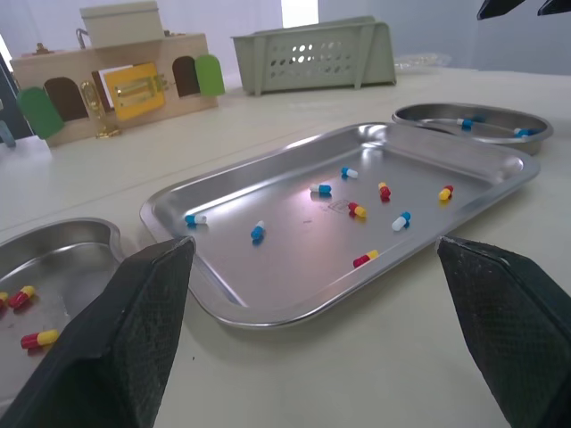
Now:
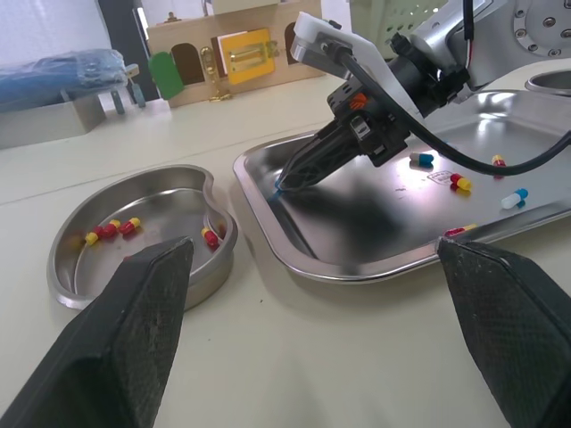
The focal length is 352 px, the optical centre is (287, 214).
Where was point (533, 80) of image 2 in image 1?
[397, 113]
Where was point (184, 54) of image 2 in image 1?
[61, 89]
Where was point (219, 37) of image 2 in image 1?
[102, 71]
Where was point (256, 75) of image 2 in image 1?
[146, 109]
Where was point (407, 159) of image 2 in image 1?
[308, 190]
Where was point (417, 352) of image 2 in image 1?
[347, 379]
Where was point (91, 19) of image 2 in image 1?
out of view
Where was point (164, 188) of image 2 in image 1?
[60, 245]
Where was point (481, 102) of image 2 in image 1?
[361, 133]
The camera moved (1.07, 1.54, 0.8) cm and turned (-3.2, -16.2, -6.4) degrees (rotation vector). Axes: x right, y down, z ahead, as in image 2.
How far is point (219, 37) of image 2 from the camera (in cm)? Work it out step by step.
In image 1: (102, 71)
Lens distortion: small
Corrected for the turn = (102, 71) rotated by (3.2, 16.2, 6.4) degrees = (228, 49)
Parallax in y = 49 − 37 = 12 px
Pixels from centre = 49 − 214 = -165 px
Depth = (focal length × move down − pixels from centre × move ahead) / parallax = (352 × 1.54 − (-165) × 0.8) / 12 = (542.08 − (-132)) / 12 = 674.08 / 12 = 56.2 cm
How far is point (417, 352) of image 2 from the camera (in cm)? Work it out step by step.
In image 1: (347, 379)
Lens distortion: small
Corrected for the turn = (347, 379) rotated by (3.2, 16.2, 6.4) degrees = (435, 380)
Parallax in y = 380 − 352 = 28 px
Pixels from centre = 380 − 214 = 166 px
Depth = (focal length × move down − pixels from centre × move ahead) / parallax = (352 × 1.54 − 166 × 0.8) / 28 = (542.08 − 132.8) / 28 = 409.28 / 28 = 14.6 cm
